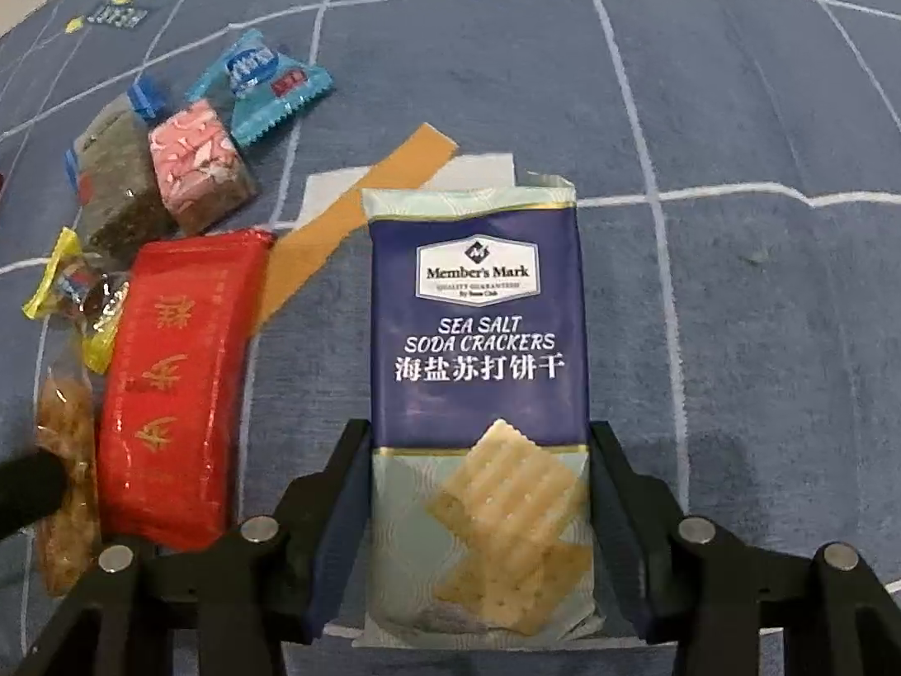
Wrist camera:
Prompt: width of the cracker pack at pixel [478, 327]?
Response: roughly 5 centimetres

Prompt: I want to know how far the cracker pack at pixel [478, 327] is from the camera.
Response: roughly 12 centimetres

